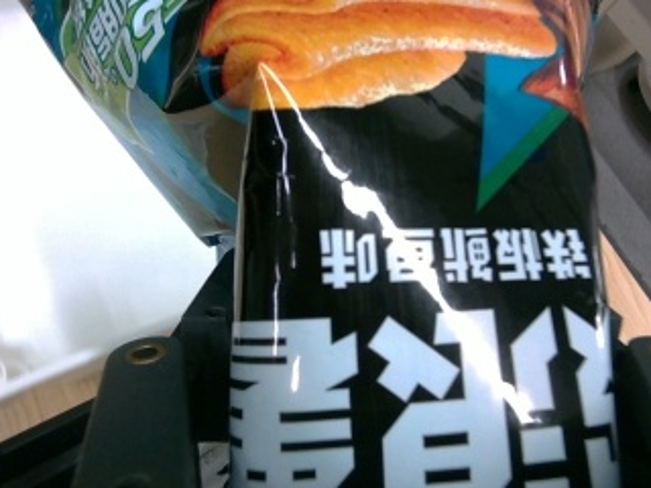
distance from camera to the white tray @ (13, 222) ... 0.28m
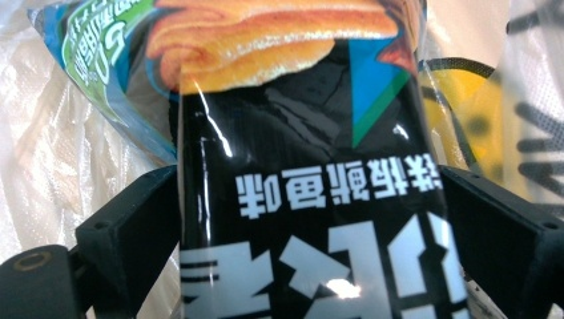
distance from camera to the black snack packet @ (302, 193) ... 0.05m
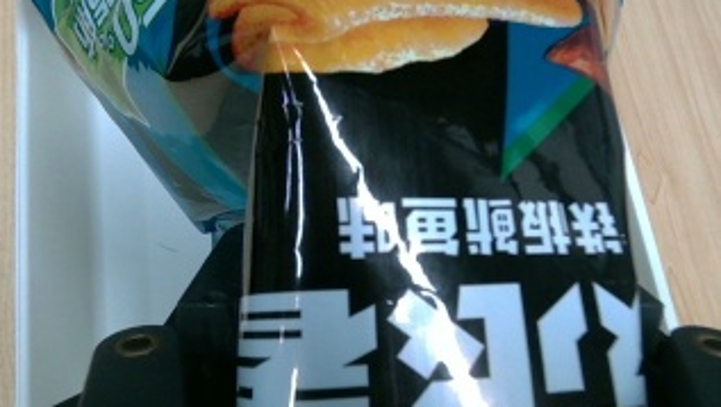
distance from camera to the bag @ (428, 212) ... 0.06m
